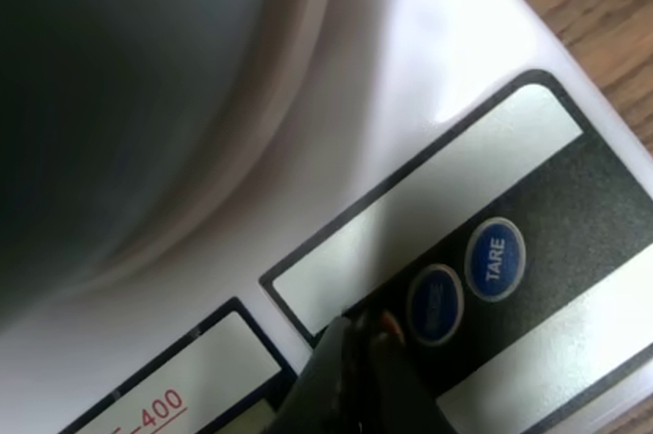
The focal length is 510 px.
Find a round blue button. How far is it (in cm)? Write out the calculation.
Location: (494, 258)
Opposite edges: (494, 217), (494, 301)
Apparent span = 301 - 217 = 84 px
Actual span ≈ 1.6 cm
Depth = focal length · actual span / apparent span = 510 · 1.6 / 84 = 9.7 cm
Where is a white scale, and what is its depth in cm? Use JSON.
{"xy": [441, 140], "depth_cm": 9.7}
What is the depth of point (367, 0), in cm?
9.9
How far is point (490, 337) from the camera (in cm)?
9.7
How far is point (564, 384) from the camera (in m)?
0.096
